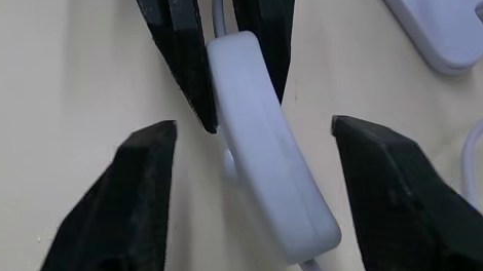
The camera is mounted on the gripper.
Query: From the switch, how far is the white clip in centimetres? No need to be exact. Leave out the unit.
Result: 16
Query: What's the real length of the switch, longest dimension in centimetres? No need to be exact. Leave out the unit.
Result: 5
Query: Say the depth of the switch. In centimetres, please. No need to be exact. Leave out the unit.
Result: 9
